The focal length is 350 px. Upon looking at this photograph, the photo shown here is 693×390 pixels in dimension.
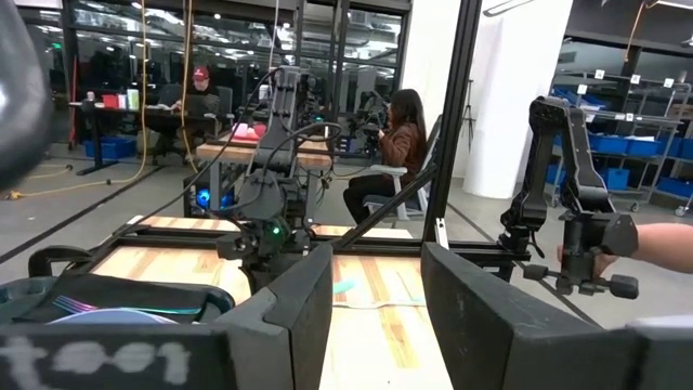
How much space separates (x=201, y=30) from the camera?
3653 millimetres

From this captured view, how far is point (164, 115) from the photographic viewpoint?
356.0cm

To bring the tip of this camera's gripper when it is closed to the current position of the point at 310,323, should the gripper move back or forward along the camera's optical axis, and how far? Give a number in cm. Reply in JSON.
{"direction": "back", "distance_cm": 4.0}

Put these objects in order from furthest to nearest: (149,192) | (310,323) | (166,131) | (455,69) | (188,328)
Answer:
(166,131)
(149,192)
(455,69)
(310,323)
(188,328)

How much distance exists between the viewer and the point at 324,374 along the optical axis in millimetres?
482

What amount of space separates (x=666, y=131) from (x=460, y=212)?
98.76 inches

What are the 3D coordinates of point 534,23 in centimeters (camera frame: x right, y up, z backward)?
(199.0, 187.9, -372.2)

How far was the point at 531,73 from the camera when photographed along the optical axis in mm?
3836

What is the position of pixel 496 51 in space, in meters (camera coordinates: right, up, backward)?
(1.624, 1.617, -3.830)

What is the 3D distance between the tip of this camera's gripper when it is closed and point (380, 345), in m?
0.49

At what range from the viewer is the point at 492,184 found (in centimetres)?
419.9

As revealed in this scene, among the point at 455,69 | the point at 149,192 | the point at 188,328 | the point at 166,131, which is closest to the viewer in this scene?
the point at 188,328

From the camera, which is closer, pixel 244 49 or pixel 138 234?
pixel 138 234

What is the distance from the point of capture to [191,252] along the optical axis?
2.508 ft

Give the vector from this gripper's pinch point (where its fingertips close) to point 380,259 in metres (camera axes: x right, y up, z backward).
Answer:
(0.066, -0.126, -0.729)

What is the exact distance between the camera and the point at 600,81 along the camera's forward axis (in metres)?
4.00

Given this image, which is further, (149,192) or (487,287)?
(149,192)

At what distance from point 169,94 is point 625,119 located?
496.4 cm

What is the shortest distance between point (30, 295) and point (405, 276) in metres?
0.66

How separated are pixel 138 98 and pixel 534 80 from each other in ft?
13.76

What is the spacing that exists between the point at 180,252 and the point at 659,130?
503.4 centimetres

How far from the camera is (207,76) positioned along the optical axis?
356.0cm

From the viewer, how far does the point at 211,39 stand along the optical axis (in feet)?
12.08

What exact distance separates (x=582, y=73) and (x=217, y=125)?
13.439 ft

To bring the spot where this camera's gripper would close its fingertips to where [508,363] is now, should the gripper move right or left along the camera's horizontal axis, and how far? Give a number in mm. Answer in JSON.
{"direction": "right", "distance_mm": 18}

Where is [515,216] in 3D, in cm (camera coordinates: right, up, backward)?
(42.4, -4.5, -88.6)

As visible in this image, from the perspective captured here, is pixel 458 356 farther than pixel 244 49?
No
